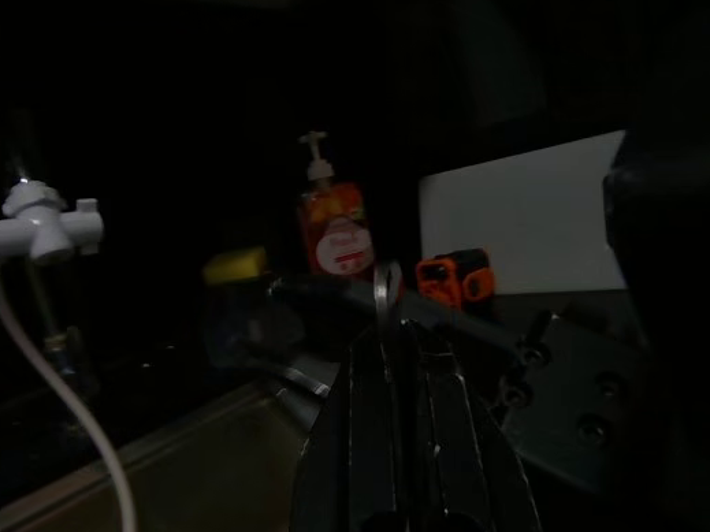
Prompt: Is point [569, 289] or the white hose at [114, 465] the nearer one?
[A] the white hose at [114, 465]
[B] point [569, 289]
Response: A

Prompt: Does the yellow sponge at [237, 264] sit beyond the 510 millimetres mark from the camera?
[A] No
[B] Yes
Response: B

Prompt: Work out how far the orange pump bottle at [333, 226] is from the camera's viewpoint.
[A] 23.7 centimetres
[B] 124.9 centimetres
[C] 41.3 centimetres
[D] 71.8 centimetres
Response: D

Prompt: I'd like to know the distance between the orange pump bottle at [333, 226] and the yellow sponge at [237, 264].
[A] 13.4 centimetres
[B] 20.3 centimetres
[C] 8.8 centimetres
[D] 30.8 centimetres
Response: A

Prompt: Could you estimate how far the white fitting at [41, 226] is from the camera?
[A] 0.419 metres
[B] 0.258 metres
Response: A

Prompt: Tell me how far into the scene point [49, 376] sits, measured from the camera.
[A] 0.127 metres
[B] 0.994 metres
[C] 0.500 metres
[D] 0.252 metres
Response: C

